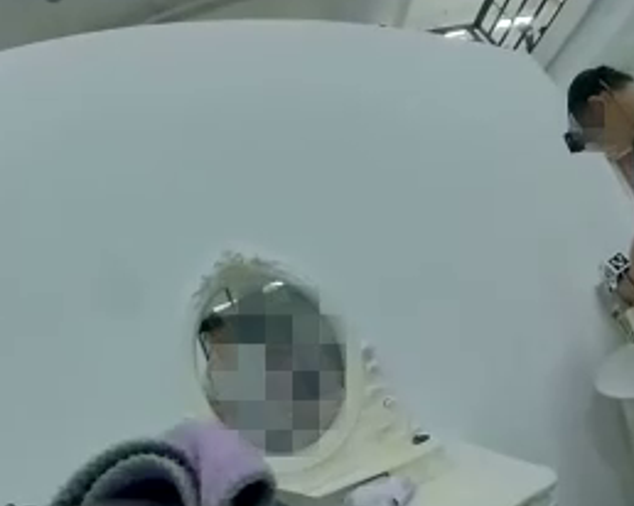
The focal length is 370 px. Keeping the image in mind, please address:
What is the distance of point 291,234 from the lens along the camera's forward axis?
1.280 m

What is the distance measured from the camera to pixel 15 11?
3006 millimetres

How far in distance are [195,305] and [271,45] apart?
1.224 m

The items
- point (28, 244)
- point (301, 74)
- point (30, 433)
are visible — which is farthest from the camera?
point (301, 74)

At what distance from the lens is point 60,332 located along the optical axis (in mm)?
1066

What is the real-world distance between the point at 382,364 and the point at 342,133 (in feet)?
2.849

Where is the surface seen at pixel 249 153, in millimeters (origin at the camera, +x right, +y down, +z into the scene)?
(-243, -378, 1381)

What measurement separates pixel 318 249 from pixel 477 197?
0.668 m

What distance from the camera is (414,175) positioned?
4.714 ft

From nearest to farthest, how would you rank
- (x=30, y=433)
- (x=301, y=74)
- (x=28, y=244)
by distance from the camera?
(x=30, y=433) → (x=28, y=244) → (x=301, y=74)

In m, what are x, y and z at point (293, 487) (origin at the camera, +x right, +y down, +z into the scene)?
(-0.043, 0.700, 0.987)

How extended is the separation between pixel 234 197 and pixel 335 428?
852 mm

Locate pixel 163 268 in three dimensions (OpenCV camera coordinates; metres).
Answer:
(-0.517, 0.046, 1.186)

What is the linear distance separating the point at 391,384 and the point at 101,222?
116.4 centimetres

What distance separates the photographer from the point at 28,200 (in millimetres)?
1222

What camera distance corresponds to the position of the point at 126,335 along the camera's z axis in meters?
1.097

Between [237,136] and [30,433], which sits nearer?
[30,433]

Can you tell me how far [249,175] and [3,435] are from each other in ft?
4.383

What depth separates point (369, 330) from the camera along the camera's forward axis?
1203mm

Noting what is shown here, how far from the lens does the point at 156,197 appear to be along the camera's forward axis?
1.274 metres

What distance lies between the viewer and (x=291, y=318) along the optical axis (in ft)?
4.007

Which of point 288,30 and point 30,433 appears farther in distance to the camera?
point 288,30

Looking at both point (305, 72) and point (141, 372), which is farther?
point (305, 72)
